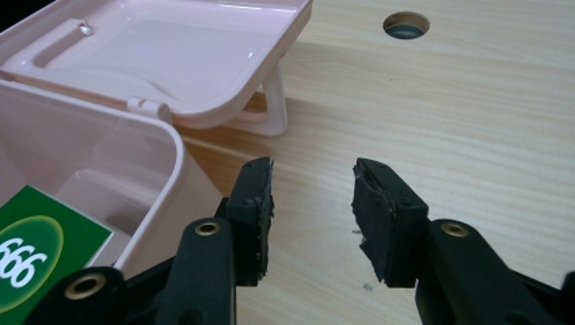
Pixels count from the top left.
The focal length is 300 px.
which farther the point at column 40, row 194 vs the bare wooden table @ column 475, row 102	bare wooden table @ column 475, row 102
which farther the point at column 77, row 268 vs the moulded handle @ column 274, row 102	moulded handle @ column 274, row 102
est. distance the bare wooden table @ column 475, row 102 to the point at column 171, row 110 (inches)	10
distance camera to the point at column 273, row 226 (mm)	237
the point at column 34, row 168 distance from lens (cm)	26
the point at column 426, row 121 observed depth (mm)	263
